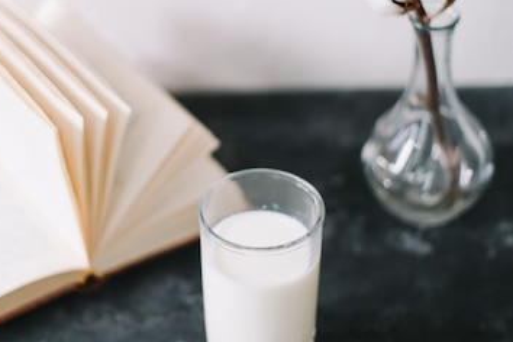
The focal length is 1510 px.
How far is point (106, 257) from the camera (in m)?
0.955
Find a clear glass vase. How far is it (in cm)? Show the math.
Location: (428, 138)
Endpoints: (422, 225), (445, 10)
Apparent size = √((445 − 422)² + (225 − 10)²) = 216 px
True size ≈ 14.0 cm
Depth = focal length × true size ÷ apparent size = 1510 × 14.0 ÷ 216 = 97.9 cm
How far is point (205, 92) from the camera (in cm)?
113.6
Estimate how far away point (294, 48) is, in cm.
110.8
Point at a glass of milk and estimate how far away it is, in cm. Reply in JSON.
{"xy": [260, 276], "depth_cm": 86.1}
